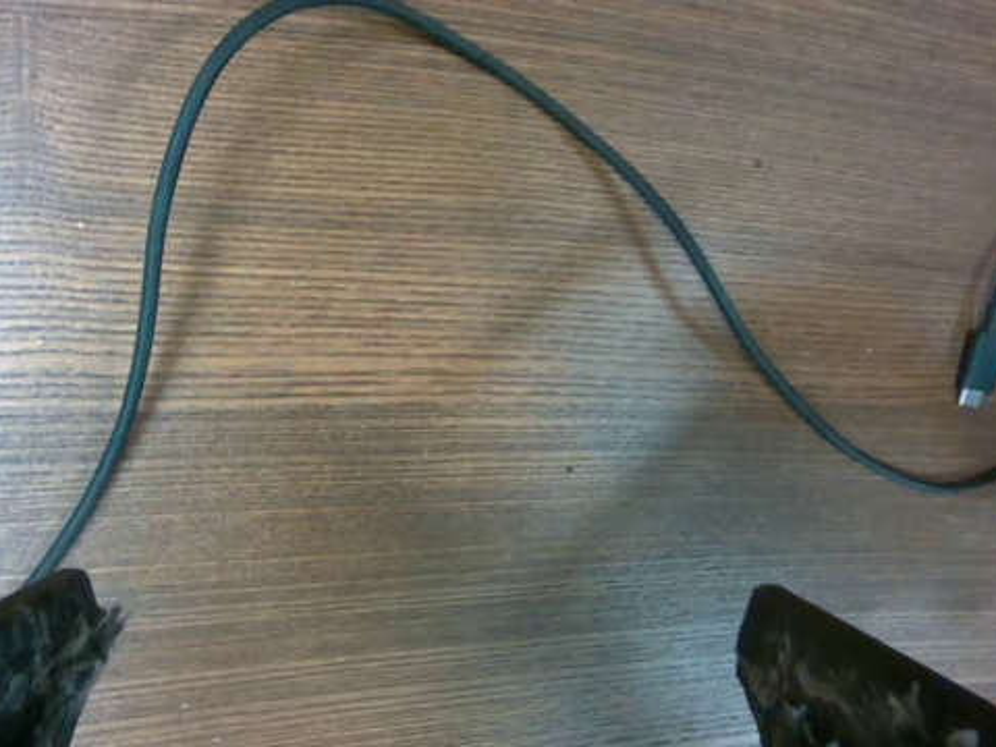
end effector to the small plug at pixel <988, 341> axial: 169 millimeters
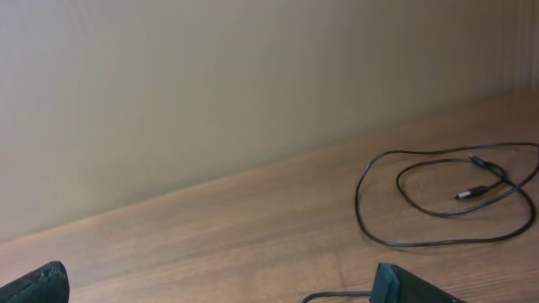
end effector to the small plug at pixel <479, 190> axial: 252 millimeters
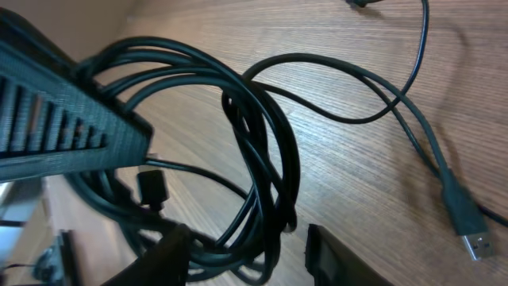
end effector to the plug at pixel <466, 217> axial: 41 millimeters
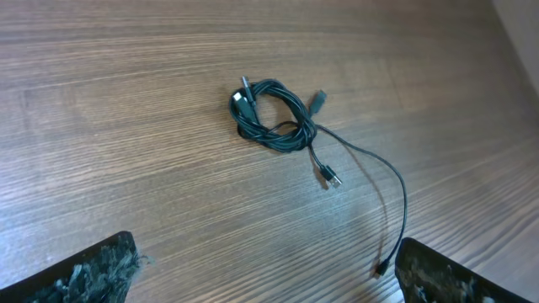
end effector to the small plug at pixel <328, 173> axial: 219 millimeters
